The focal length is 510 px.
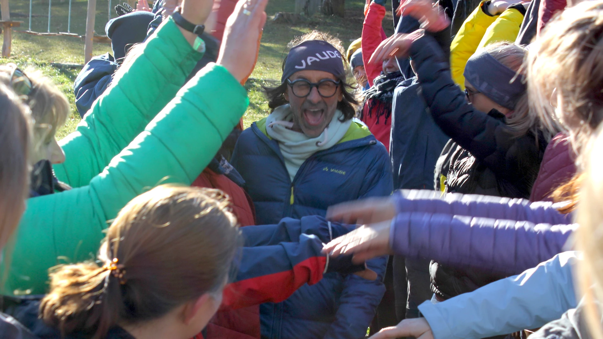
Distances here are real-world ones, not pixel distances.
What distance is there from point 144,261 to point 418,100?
2.50 metres

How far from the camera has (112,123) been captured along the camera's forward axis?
180cm

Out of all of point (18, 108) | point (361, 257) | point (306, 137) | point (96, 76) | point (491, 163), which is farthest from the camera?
point (96, 76)

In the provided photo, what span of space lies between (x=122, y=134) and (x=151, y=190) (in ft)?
1.81

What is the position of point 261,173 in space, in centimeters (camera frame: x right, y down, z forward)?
(-20, 2, 258)

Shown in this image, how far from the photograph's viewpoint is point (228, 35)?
1.45m

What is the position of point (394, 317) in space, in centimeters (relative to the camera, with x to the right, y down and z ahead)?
(64, 101, 351)

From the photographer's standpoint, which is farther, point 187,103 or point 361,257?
point 361,257

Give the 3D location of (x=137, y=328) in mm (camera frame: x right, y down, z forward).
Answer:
(-411, 399, 1290)

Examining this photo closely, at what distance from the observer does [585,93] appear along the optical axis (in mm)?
1366

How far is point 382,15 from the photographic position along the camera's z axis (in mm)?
5145

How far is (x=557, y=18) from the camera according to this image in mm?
1555

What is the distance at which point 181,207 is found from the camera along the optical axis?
1.35 metres

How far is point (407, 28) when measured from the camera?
320 cm

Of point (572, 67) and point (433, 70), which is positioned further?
point (433, 70)

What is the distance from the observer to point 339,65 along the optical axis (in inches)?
111

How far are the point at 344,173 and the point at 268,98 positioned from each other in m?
0.81

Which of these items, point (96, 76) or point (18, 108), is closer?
point (18, 108)

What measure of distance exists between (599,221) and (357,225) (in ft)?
3.71

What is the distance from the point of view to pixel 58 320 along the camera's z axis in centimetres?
121

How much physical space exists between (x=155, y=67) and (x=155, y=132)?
0.47 metres

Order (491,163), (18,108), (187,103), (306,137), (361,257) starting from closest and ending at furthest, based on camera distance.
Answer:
(18,108) → (187,103) → (361,257) → (491,163) → (306,137)

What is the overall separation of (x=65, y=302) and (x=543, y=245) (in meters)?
1.35
